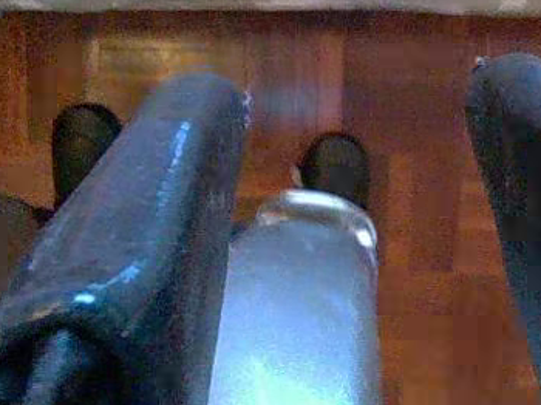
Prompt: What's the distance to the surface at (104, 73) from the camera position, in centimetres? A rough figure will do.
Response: 68 centimetres

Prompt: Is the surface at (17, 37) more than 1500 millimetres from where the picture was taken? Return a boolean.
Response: false

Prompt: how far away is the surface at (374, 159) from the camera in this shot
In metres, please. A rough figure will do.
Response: 0.68 metres

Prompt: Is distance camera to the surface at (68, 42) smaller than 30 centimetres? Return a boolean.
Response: false

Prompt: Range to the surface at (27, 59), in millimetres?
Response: 689 millimetres

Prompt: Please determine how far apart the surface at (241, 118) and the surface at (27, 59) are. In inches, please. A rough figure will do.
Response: 26 inches

